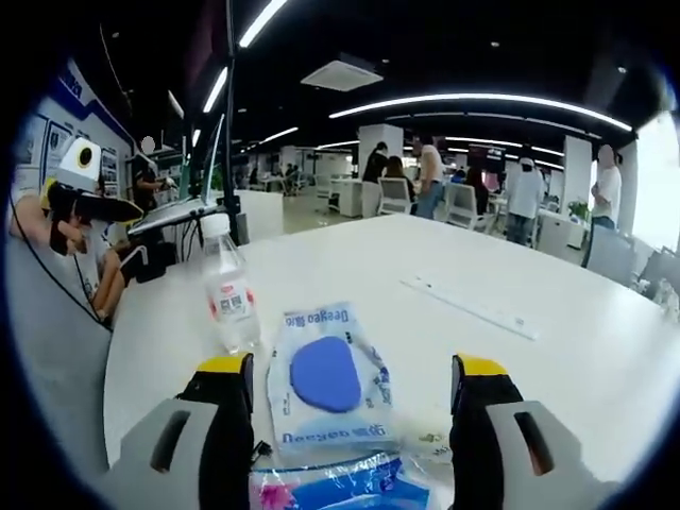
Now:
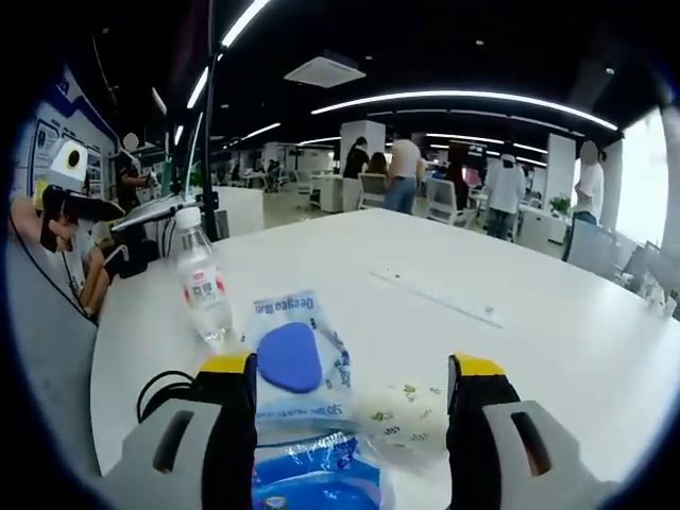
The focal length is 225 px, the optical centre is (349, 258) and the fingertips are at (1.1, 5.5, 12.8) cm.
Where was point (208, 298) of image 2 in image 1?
[237, 311]
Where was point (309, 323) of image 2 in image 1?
[344, 337]
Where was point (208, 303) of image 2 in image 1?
[237, 316]
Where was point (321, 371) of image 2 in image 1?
[360, 389]
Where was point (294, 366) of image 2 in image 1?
[331, 383]
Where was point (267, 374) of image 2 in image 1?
[302, 392]
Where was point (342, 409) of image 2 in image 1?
[385, 429]
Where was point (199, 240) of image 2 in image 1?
[226, 248]
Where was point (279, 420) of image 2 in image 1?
[321, 444]
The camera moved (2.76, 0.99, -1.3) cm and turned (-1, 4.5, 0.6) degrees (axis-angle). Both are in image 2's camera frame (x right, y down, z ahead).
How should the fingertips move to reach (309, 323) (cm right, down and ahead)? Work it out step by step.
Same point in image 1: (344, 337)
Lens distortion: too large to triangulate
Depth ~ 30.1 cm
Right of the camera ~ -5.6 cm
Down from the camera ~ 9.1 cm
From the fingertips = (right, down, depth) - fingertips = (-5.6, 9.1, 30.1) - (1.1, 5.5, 12.8) = (-6.7, 3.6, 17.3) cm
Is that point where the fingertips would close? no
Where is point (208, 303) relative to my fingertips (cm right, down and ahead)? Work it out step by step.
Same point in image 1: (237, 316)
Lens distortion: large, but it has little effect on this depth
Without the rotation = (237, 316) rotated by (1, -4.5, -0.6) degrees = (215, 316)
Shift in y = 316 - 303 = 13 px
Pixels from centre = 316 - 258 = 58 px
Depth = (focal length * move down - pixels from centre * move ahead) / shift = (225 * 0.99 - 58 * (-1.3)) / 13 = (222.75 - (-75.4)) / 13 = 298.15 / 13 = 22.9 cm
Right of the camera ~ -17.1 cm
Down from the camera ~ 5.4 cm
From the fingertips = (right, down, depth) - fingertips = (-17.1, 5.4, 22.9) - (1.1, 5.5, 12.8) = (-18.2, -0.1, 10.1) cm
Is that point where the fingertips would close? no
